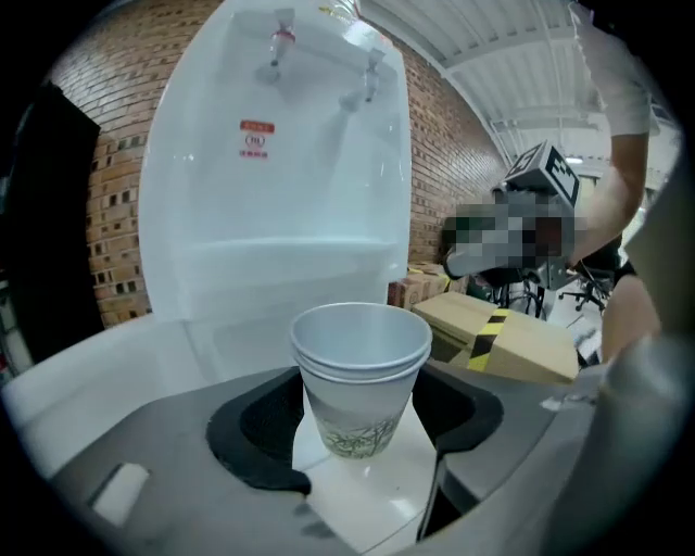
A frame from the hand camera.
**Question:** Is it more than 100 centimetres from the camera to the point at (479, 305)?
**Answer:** nope

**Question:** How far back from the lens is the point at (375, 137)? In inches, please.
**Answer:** Estimated at 6.3 inches.

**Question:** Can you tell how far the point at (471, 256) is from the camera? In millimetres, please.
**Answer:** I'd say 128 millimetres.

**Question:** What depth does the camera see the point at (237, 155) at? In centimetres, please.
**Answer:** It's about 10.4 centimetres away.

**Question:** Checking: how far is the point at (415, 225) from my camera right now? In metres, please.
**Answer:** Its depth is about 1.060 metres.

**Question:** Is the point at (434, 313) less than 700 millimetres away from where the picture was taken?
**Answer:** yep

